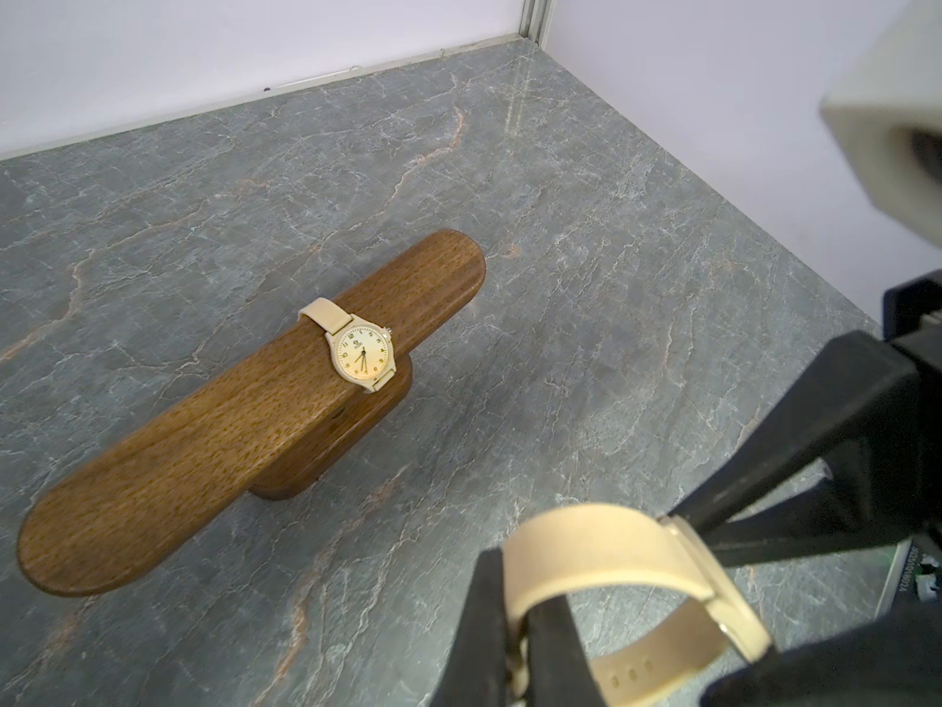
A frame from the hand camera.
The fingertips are 180 mm off the work surface.
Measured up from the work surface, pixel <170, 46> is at 40 mm.
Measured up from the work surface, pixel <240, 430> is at 82 mm.
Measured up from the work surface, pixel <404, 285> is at 84 mm.
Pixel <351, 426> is 21 mm above the work surface.
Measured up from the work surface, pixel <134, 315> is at 0 mm.
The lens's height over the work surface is 285 mm.
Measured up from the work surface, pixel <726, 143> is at 38 mm.
